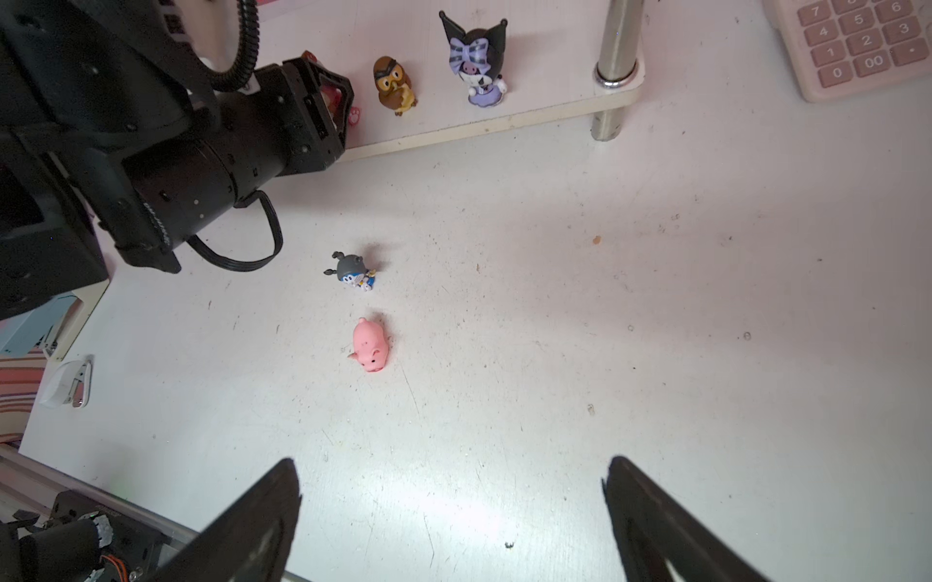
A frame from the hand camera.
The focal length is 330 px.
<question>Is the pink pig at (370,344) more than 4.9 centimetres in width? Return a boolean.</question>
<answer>False</answer>
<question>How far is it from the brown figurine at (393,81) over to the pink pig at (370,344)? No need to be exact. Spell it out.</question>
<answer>Twenty-two centimetres.</answer>
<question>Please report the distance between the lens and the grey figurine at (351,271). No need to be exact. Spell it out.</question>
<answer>Thirty-three centimetres.</answer>
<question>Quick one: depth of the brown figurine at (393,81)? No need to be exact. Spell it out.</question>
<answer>Twenty-eight centimetres.</answer>
